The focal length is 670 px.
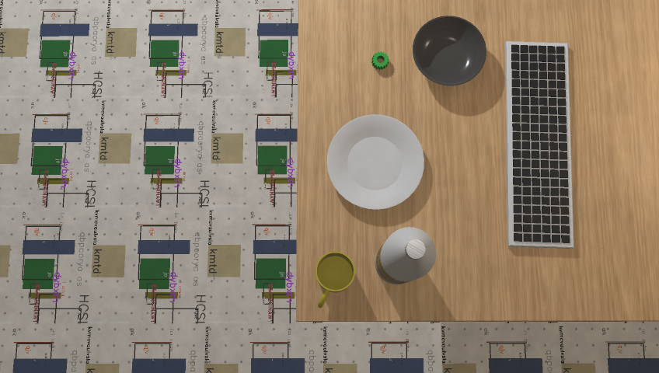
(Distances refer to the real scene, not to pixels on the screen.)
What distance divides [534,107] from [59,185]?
148.3cm

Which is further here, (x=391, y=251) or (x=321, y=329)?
(x=321, y=329)

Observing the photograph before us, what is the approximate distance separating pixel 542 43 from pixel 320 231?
61.4 cm

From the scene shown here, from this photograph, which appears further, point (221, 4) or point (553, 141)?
point (221, 4)

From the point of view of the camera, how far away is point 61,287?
6.807 ft

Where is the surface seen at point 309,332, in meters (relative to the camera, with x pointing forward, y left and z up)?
(2.049, 0.060, -0.445)

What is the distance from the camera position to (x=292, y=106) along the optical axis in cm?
217.6

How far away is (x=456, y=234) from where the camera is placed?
1.37 meters

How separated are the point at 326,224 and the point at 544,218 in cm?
43.9

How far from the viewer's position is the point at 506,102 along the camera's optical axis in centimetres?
141.1

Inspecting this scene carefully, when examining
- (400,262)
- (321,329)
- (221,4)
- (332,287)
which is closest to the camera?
(400,262)

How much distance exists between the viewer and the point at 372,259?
4.454ft

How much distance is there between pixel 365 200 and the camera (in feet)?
4.47

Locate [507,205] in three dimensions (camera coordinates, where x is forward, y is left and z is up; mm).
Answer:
(1369, -362, -39)

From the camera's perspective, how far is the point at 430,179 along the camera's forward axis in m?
1.39

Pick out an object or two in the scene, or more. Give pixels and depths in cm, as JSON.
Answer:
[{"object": "gear", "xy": [380, 64], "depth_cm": 141.4}, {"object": "keyboard", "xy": [538, 145], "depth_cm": 138.2}]

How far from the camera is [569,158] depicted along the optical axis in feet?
4.53

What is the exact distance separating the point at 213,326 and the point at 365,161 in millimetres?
923
